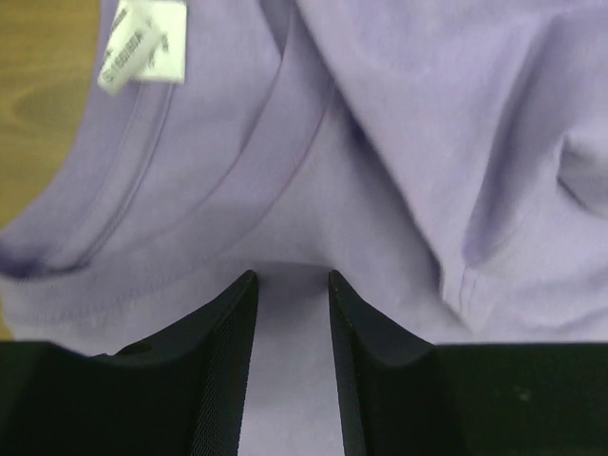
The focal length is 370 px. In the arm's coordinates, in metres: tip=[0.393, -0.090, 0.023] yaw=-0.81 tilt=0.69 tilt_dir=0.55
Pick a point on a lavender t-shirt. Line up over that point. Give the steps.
Lavender t-shirt: pixel (412, 146)
Where the gripper would land: (289, 275)
Gap right in the image ≈ 0.045 m
Gap up in the image ≈ 0.051 m
Image right, in the arm's axes = (cos(yaw), sin(yaw)) = (cos(-0.81), sin(-0.81)) = (0.689, -0.724)
Image up, in the arm's axes = (-sin(yaw), cos(yaw)) = (0.724, 0.689)
Move = gap right × image right + gap up × image up = 0.045 × (0.689, -0.724) + 0.051 × (0.724, 0.689) = (0.068, 0.003) m
New position = tip + move = (0.393, -0.090) + (0.068, 0.003) = (0.461, -0.087) m
Length of the move = √(0.068² + 0.003²) = 0.068 m
Lined up before the move (within 0.02 m)? 0.068 ≥ 0.02, so no
